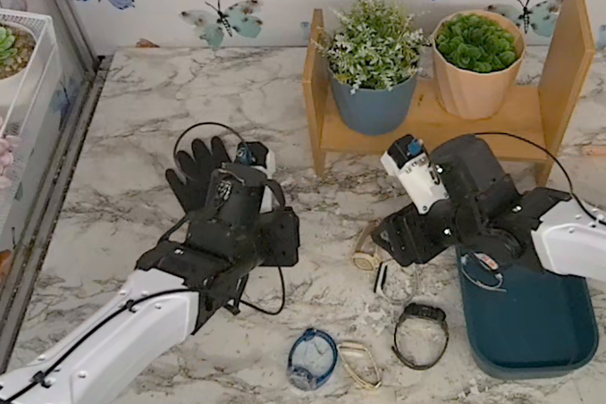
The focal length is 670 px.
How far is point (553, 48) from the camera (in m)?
1.019
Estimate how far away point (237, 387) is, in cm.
86.7
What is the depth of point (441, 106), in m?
1.052
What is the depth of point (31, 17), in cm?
77.0
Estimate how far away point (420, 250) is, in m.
0.805
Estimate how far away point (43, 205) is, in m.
1.097
